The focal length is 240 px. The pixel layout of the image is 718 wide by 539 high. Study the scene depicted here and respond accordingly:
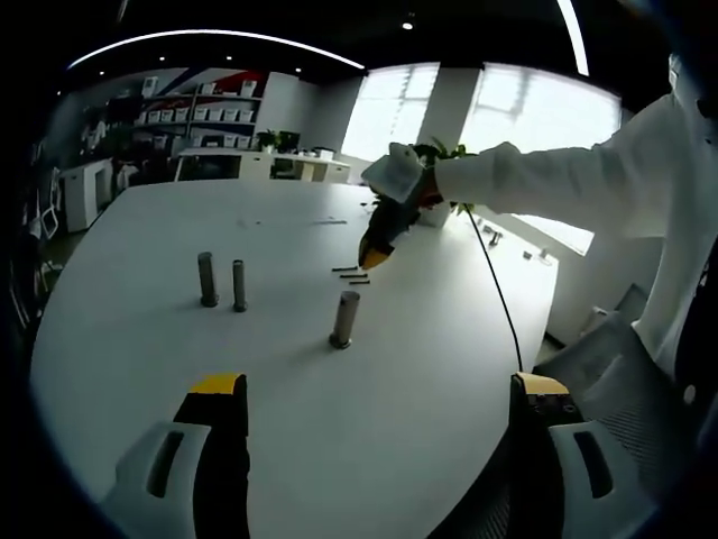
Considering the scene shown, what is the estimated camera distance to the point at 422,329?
324 millimetres

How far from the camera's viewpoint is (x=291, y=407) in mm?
173

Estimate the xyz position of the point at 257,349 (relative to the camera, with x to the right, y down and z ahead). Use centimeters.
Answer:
(-12.0, 7.8, 21.5)

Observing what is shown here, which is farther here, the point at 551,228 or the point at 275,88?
the point at 275,88

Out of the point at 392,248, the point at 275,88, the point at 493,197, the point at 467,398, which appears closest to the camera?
the point at 467,398

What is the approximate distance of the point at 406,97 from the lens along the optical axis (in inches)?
111.20

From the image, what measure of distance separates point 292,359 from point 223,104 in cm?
555.9

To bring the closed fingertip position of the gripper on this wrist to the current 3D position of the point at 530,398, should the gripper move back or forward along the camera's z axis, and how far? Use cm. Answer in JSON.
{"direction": "back", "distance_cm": 4.1}

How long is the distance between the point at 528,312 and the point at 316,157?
3670mm

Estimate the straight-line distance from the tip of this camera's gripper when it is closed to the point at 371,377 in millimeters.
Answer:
123

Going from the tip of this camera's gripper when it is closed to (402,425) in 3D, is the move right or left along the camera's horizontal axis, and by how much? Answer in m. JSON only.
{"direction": "right", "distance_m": 0.022}

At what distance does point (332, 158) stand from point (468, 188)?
3966 mm

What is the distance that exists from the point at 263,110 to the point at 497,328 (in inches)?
220.36

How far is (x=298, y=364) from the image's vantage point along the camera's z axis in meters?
0.22

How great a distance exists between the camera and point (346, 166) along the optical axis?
10.316 feet

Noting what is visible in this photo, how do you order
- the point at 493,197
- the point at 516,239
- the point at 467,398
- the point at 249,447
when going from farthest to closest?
the point at 516,239, the point at 493,197, the point at 467,398, the point at 249,447

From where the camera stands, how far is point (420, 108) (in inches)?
106.64

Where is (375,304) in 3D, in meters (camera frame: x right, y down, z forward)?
(0.002, 0.046, 0.348)

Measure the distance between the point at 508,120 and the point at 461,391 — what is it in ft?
9.21

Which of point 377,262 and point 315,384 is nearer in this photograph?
point 315,384

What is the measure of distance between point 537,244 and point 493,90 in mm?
1866

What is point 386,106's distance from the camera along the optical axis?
122.46 inches

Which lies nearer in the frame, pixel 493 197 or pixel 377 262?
pixel 493 197

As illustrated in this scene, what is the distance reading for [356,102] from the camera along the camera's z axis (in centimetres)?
349.4

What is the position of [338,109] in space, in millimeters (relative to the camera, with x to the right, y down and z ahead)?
(-714, -3284, 3880)

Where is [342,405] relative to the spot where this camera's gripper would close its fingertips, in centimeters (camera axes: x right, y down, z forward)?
(-3.2, 6.1, 7.5)

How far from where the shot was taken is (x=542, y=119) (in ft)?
5.27
